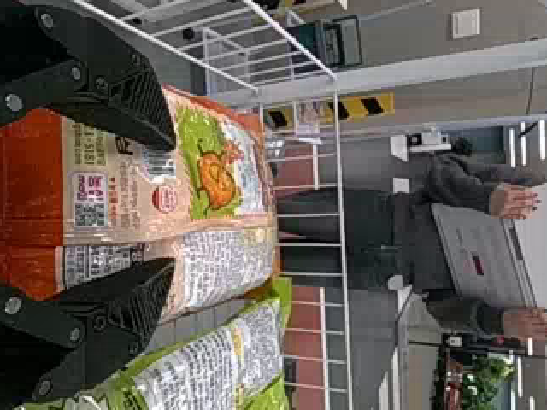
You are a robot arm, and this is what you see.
In this image, the depth of point (197, 221) is roughly 21.1 centimeters.
The camera's distance to point (505, 199) comes out to 77.0 centimeters.
The actual distance between point (505, 199) and point (182, 269) is close to 79.8 centimeters.
